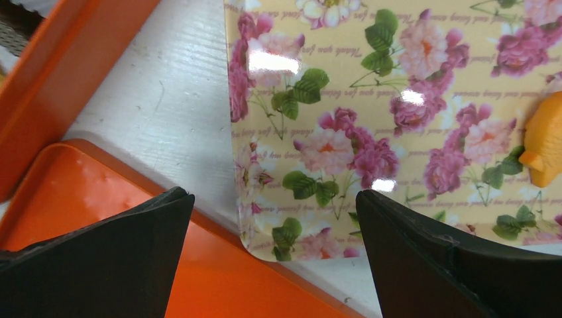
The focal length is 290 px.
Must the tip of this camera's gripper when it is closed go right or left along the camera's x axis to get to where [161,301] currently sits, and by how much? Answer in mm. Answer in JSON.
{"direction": "left", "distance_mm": 44}

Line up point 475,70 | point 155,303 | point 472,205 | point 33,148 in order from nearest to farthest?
point 155,303, point 33,148, point 475,70, point 472,205

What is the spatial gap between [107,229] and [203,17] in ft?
0.419

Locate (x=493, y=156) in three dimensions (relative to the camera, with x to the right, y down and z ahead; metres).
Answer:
(0.144, -0.002, 0.191)

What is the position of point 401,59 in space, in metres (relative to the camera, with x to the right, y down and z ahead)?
(0.074, -0.059, 0.173)

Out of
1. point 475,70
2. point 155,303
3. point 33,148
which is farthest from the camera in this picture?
point 475,70

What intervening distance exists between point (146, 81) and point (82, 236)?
0.117m

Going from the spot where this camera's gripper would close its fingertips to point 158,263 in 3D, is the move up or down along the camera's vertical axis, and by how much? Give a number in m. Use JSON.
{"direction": "down", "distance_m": 0.022}

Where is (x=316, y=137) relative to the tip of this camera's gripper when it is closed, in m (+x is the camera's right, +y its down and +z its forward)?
(0.026, -0.031, 0.031)

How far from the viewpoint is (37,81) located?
4.67 inches

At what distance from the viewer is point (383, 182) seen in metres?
0.191

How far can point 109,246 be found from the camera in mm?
78

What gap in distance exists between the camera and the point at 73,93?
0.485 feet

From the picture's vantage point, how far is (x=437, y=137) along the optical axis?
0.185 meters

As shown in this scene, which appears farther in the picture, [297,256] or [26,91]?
[297,256]

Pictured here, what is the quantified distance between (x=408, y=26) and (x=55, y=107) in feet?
0.647

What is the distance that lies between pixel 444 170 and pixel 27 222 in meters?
0.275

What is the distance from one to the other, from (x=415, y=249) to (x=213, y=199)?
0.432 feet

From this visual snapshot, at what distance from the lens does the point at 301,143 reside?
0.595 ft

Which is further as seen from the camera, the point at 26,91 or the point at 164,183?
the point at 164,183

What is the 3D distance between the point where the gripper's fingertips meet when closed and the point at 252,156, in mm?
40

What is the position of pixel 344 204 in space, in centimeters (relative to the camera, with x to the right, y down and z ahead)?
(4.4, 3.1, 19.3)

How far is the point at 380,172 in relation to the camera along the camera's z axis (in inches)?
7.44

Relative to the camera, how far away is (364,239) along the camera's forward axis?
0.453 ft

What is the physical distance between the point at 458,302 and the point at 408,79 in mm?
141

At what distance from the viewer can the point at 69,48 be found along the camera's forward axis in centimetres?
12.0

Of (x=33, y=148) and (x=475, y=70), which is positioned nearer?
(x=33, y=148)
